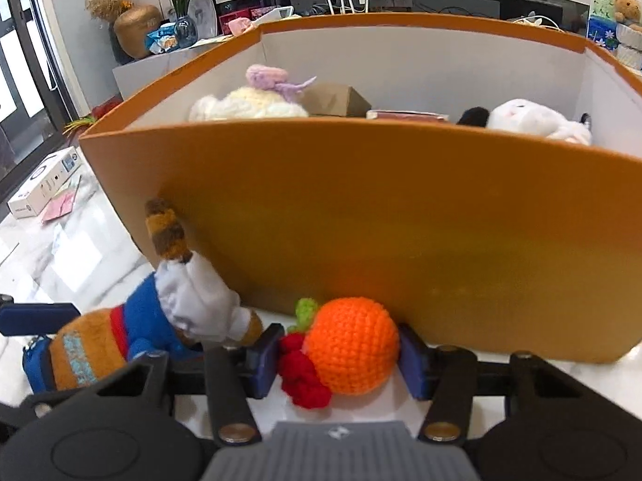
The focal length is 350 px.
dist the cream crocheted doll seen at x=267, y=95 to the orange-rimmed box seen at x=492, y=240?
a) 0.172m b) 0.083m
a
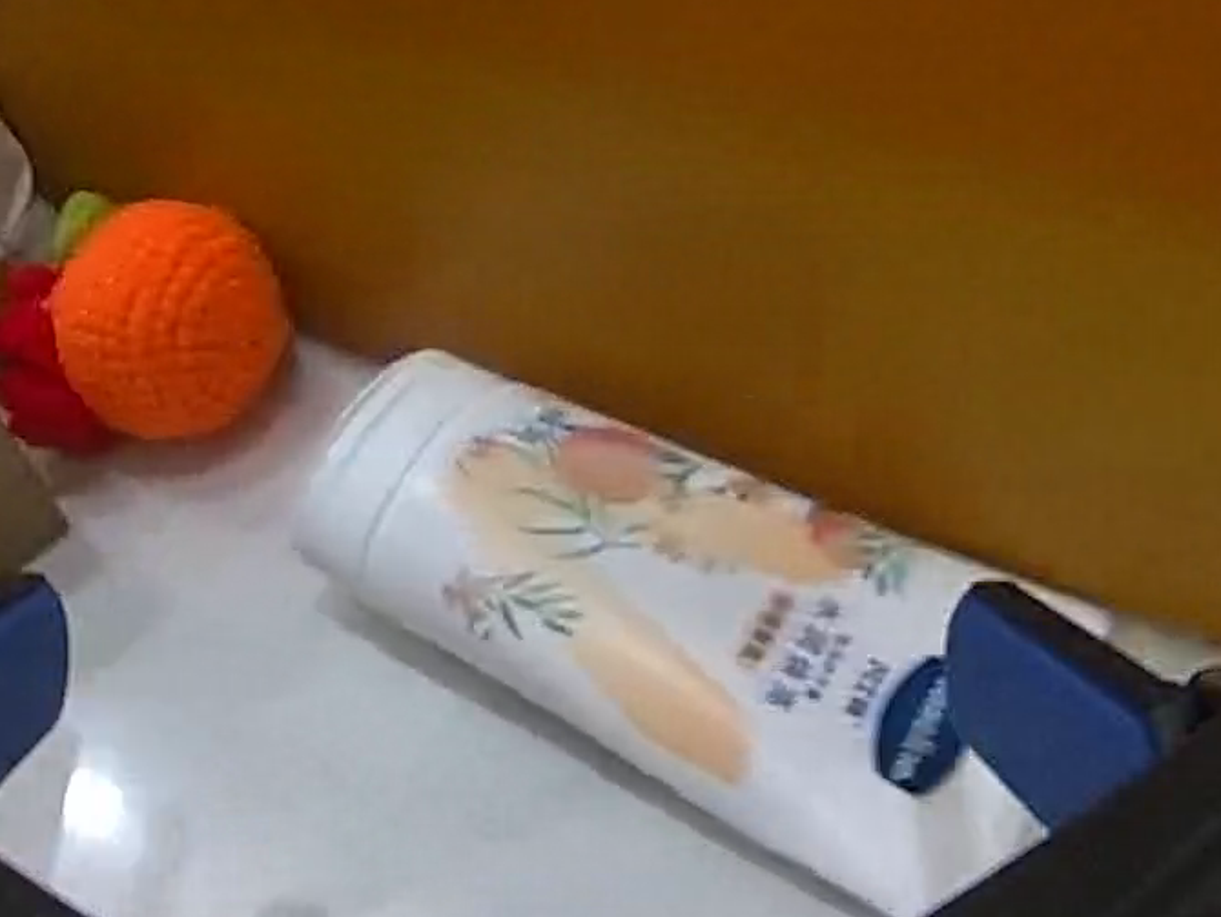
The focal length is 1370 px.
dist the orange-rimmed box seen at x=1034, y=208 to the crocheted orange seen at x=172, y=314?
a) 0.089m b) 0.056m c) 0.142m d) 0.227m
c
